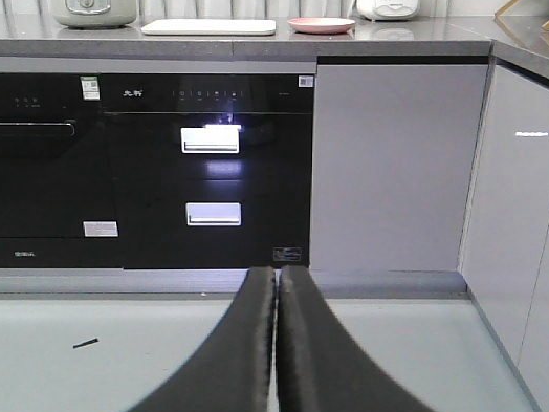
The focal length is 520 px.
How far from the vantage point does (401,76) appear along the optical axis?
137.3 centimetres

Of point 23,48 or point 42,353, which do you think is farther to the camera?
point 42,353

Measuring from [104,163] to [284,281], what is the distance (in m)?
1.48

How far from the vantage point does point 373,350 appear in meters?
1.47

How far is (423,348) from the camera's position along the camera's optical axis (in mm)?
1475

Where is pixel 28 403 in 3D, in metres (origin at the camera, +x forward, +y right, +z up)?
(1.313, -0.600, -0.480)

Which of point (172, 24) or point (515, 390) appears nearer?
point (515, 390)

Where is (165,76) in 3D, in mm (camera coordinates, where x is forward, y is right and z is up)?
(1385, -295, 351)

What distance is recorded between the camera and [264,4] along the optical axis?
1890mm

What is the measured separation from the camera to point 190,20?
1.64m

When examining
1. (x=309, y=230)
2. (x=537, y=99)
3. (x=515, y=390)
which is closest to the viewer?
(x=537, y=99)

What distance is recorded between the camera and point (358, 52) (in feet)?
4.40

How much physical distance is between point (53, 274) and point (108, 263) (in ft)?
0.59

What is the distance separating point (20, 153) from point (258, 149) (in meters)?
0.68

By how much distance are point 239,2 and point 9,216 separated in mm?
1080

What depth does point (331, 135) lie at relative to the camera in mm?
1455

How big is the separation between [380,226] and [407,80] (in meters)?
0.46

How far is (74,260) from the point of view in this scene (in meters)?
1.65

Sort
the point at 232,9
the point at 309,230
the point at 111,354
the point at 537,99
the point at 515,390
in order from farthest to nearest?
the point at 232,9, the point at 309,230, the point at 111,354, the point at 515,390, the point at 537,99

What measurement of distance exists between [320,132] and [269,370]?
1394 millimetres

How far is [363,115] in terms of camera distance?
1426mm

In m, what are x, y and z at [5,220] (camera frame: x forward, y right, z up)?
(1.579, -0.806, -0.043)
